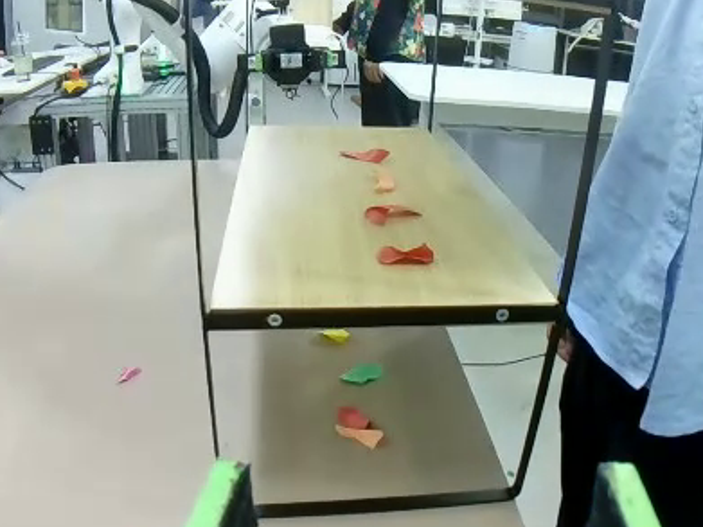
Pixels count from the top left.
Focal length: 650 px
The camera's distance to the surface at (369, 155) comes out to 0.60 metres.
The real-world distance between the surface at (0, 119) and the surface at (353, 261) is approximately 2.67 metres.
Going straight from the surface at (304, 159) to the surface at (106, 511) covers 0.35 metres.
